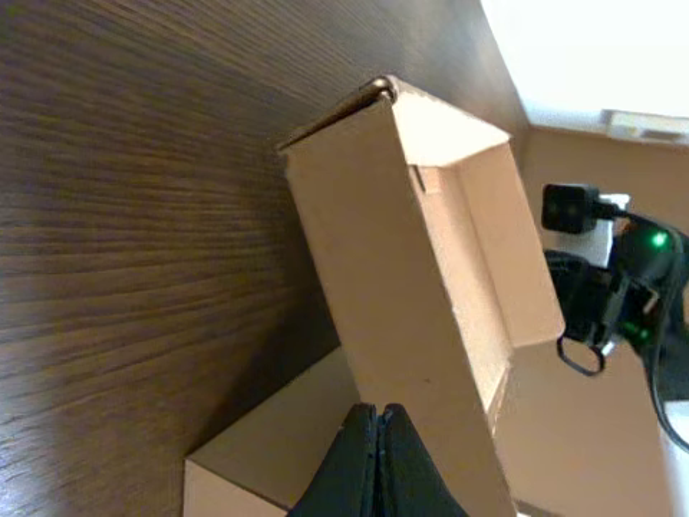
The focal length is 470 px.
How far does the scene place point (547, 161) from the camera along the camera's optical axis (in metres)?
0.852

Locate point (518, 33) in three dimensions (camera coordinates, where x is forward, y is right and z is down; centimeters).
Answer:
(50.1, 19.4, -25.0)

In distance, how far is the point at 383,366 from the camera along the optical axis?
0.138m

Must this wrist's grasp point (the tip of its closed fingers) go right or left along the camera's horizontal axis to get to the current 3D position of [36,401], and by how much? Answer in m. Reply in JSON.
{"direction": "left", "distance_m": 0.088}

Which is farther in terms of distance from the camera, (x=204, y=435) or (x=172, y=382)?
(x=204, y=435)

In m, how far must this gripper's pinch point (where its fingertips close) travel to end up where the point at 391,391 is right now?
0.044

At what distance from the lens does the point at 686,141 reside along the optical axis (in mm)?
733

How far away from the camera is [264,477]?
17.0cm

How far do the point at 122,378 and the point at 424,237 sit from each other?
105 millimetres

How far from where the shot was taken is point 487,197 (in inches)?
12.23

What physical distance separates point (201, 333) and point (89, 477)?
0.056 m

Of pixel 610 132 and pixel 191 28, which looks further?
pixel 610 132

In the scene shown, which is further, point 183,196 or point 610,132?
point 610,132

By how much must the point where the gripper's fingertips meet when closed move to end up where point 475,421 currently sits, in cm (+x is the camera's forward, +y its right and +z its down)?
(3.5, 3.0, 1.2)

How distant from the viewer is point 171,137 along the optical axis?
148 mm

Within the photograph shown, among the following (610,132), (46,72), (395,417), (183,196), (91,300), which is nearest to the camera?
(395,417)

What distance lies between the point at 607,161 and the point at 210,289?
84.2 centimetres

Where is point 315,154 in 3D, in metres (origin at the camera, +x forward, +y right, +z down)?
(0.131, -0.008, -0.029)

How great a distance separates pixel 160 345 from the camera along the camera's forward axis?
163mm

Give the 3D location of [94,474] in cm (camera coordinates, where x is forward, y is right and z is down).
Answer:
(15.1, -7.8, 6.7)

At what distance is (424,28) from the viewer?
0.995 feet

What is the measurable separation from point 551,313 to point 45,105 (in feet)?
1.070

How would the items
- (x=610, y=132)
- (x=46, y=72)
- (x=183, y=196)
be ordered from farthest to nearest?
(x=610, y=132), (x=183, y=196), (x=46, y=72)

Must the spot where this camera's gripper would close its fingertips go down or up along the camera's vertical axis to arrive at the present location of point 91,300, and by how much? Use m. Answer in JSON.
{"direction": "up", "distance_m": 0.022}

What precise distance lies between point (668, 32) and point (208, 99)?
47.0cm

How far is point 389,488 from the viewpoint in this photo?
0.061 m

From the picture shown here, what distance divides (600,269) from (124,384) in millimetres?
364
